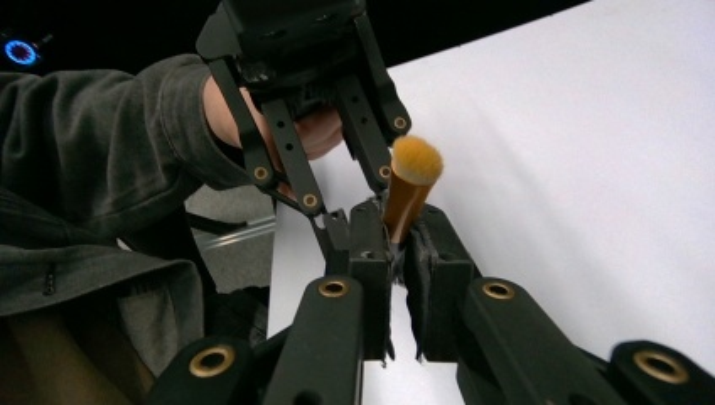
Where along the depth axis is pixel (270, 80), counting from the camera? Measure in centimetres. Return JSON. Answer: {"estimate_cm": 15.7}
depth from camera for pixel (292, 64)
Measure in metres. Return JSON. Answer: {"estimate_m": 0.158}
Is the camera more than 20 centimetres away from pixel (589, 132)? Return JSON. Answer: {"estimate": true}
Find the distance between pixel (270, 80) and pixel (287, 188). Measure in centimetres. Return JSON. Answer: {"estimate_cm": 4.8}
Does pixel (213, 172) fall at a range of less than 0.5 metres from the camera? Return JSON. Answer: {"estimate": true}
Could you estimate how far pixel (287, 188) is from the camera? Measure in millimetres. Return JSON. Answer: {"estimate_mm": 171}
